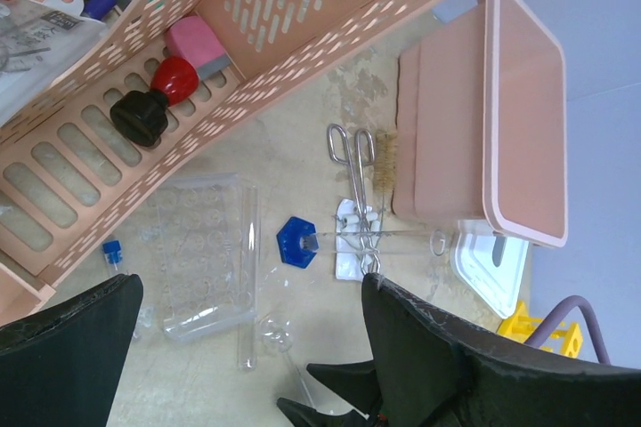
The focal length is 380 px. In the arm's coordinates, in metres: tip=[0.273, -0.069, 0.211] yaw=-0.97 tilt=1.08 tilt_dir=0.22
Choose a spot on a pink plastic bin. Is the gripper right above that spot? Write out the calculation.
Pink plastic bin: at (482, 168)
Spot straight below the gripper: (116, 272)
Gap right in the image ≈ 0.332 m
Gap up in the image ≈ 0.111 m
Image right, in the arm's axes = (cos(yaw), sin(yaw)) = (cos(-0.97), sin(-0.97)) = (0.565, -0.825)
Image up, in the arm's axes = (-sin(yaw), cos(yaw)) = (0.825, 0.565)
Move = gap right * image right + gap up * image up = 0.332 * (0.565, -0.825) + 0.111 * (0.825, 0.565) = (0.279, -0.211) m
Goal = tip + move = (0.273, -0.069) + (0.279, -0.211) = (0.552, -0.280) m
Length of the move = sqrt(0.279^2 + (-0.211)^2) = 0.350 m
Lined up (within 0.02 m)? 0.350 >= 0.02, so no
